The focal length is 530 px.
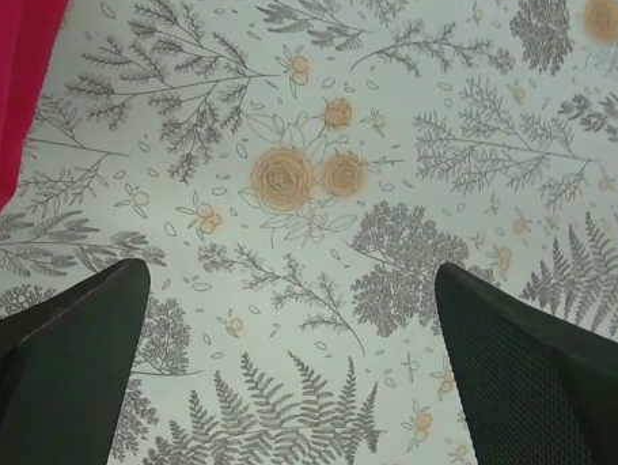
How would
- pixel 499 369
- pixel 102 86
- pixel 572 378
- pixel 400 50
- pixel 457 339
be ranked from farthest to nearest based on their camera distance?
pixel 400 50
pixel 102 86
pixel 457 339
pixel 499 369
pixel 572 378

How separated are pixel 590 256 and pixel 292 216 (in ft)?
0.819

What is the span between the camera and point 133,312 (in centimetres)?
14.0

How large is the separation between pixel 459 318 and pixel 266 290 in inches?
8.30

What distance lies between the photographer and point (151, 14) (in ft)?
0.955

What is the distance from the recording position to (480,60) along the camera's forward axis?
371mm

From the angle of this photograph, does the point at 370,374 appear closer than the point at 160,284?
No

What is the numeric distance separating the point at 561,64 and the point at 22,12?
1.182 ft

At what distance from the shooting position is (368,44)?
340 millimetres

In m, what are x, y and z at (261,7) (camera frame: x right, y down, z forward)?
(-0.029, -0.135, 0.313)

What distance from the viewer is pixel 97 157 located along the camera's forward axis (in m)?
0.288

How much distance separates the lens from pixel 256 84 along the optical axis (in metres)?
0.316

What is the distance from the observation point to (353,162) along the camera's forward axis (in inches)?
13.53

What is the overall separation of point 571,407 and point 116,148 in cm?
26.7

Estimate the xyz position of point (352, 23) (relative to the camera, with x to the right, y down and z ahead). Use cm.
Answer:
(2.8, -13.3, 33.4)

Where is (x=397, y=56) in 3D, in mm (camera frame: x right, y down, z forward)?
(58, -116, 348)

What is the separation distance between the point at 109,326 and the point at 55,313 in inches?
0.83

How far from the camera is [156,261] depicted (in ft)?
1.000

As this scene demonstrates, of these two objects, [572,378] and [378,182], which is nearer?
[572,378]

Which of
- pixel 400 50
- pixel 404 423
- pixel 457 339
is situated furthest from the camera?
pixel 404 423

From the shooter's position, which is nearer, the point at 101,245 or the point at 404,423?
the point at 101,245

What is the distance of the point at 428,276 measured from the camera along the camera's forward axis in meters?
0.371

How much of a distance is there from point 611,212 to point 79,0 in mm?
409
